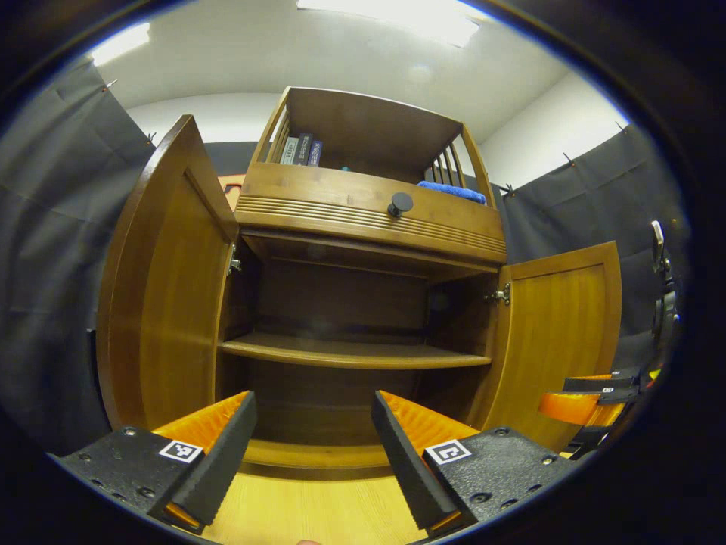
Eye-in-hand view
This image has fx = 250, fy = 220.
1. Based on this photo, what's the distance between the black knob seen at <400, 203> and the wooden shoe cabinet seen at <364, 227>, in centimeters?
7.9 cm
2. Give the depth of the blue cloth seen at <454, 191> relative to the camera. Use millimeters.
507 mm
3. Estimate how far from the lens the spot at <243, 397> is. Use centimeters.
11.8 cm
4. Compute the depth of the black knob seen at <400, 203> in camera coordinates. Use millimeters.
398 mm
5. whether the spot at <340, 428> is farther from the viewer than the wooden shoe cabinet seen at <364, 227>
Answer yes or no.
yes
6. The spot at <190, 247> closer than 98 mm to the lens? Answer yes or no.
no
